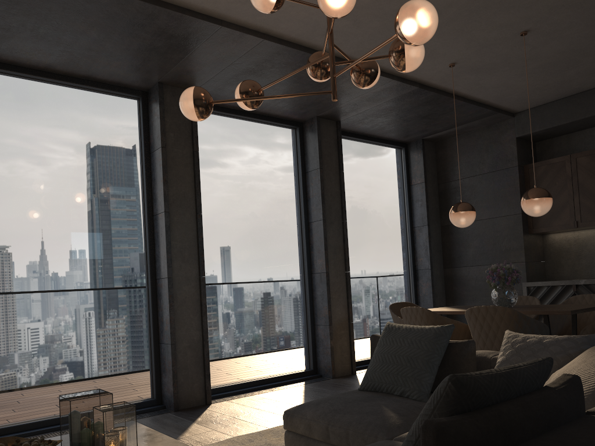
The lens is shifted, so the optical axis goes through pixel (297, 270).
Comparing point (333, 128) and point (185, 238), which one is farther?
point (333, 128)

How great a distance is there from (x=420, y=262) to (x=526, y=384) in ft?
18.7

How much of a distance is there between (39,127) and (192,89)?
220 centimetres

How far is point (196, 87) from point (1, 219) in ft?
7.52

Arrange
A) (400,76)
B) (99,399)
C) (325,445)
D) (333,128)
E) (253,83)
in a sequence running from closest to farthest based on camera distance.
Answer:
(99,399), (325,445), (253,83), (400,76), (333,128)

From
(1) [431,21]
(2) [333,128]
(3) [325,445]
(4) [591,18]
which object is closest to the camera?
(1) [431,21]

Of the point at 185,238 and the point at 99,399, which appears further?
the point at 185,238

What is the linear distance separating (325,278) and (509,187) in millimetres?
2679

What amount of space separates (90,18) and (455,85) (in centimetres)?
355

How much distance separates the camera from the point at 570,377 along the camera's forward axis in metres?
1.70

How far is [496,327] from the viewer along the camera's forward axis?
363 cm

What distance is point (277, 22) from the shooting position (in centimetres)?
388

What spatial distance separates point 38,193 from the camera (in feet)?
14.1

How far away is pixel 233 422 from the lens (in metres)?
4.10

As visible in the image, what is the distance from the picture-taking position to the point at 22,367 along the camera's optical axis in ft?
13.6

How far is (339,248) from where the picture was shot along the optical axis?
602 centimetres

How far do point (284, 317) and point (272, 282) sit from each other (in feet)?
1.41

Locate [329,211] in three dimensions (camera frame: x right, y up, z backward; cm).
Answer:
(37, 69, -597)

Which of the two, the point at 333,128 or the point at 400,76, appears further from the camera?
the point at 333,128

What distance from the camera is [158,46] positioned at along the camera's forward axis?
4050 mm

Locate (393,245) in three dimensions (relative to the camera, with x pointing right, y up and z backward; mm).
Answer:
(1307, 337, -7016)

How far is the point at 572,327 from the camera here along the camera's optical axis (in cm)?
419

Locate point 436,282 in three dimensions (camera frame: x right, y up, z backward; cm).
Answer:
(193, -17, -712)
